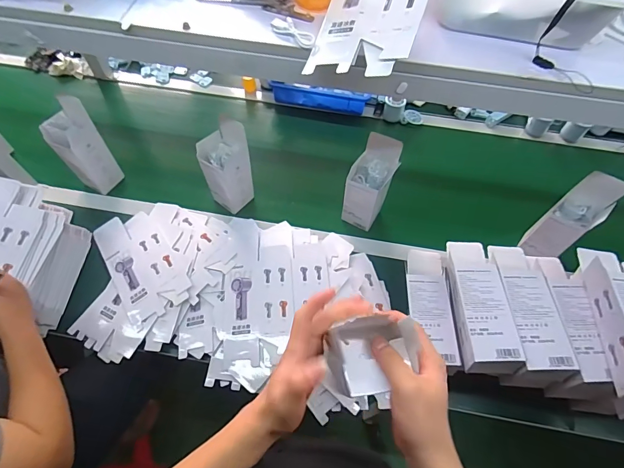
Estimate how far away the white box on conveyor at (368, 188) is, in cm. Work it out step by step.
Endpoints: (388, 136), (350, 224)
Physical span ~ 21.0 cm
Span in the image = sqrt((388 - 350)**2 + (224 - 136)**2) = 96 px
Focal length ~ 380 px
Depth = focal length * physical span / span in the image = 380 * 21.0 / 96 = 83.1 cm
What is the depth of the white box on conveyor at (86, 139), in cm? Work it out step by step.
Endpoints: (57, 96), (112, 189)
Physical span ~ 24.7 cm
Span in the image = sqrt((112 - 57)**2 + (189 - 96)**2) = 108 px
Depth = focal length * physical span / span in the image = 380 * 24.7 / 108 = 86.9 cm
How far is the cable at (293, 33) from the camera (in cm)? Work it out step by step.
Endpoints: (272, 20), (314, 43)
Physical span ~ 6.4 cm
Span in the image = sqrt((314 - 272)**2 + (43 - 20)**2) = 48 px
Depth = focal length * physical span / span in the image = 380 * 6.4 / 48 = 50.7 cm
